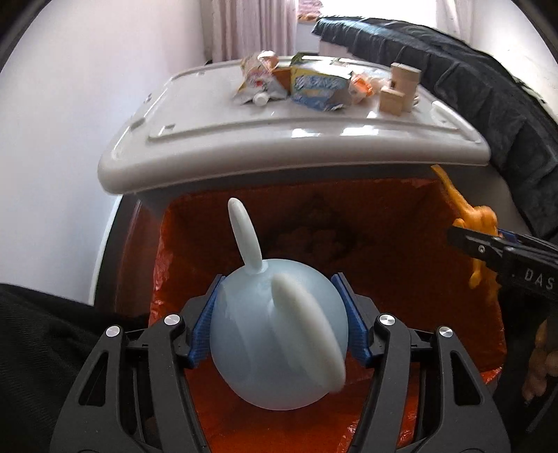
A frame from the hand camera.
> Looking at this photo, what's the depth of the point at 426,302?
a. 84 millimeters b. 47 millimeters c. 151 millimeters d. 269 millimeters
d
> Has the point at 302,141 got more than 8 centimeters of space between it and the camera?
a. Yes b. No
a
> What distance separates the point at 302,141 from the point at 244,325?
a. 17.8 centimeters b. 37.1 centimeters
a
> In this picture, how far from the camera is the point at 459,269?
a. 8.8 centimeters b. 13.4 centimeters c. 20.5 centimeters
c
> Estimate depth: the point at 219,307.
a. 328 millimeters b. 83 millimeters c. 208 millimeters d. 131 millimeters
b
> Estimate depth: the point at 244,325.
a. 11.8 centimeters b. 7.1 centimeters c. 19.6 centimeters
b
